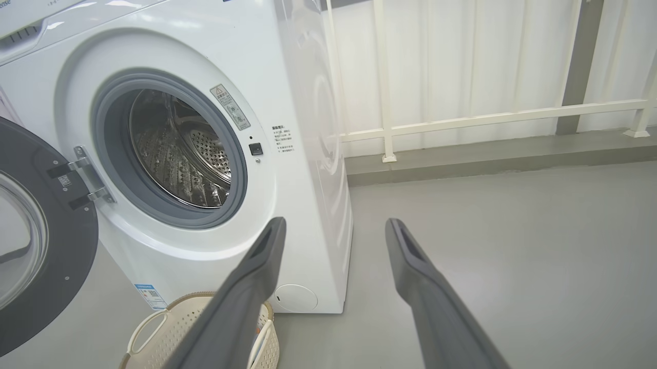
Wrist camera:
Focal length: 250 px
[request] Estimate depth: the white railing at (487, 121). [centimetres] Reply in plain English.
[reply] In this image, the depth of the white railing at (487, 121) is roughly 119.1 centimetres.
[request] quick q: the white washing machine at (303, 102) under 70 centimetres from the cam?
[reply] Yes.
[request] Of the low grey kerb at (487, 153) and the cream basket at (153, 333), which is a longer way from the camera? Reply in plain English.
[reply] Of the pair the low grey kerb at (487, 153) and the cream basket at (153, 333), the one farther out is the low grey kerb.
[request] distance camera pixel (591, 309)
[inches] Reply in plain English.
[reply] In camera coordinates, pixel (591, 309) has a depth of 21.3 inches.
